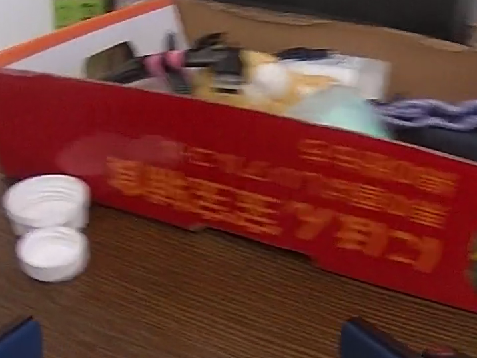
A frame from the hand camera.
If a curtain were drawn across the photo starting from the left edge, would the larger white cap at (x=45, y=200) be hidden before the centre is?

yes

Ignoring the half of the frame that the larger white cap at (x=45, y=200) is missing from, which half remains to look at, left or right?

left

